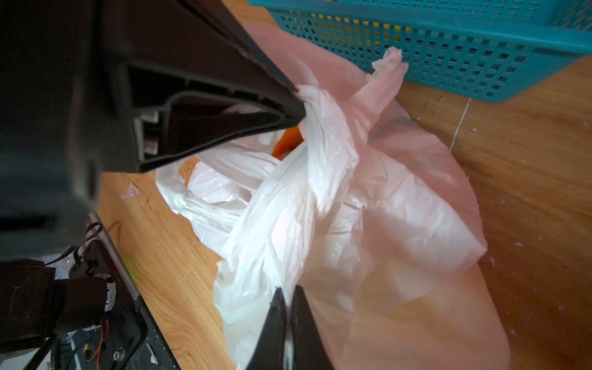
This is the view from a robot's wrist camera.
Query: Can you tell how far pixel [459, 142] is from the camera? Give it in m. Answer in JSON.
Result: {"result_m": 0.223}
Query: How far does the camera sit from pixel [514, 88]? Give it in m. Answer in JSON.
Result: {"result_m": 0.188}
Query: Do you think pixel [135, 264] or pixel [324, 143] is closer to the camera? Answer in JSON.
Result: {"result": "pixel [324, 143]"}
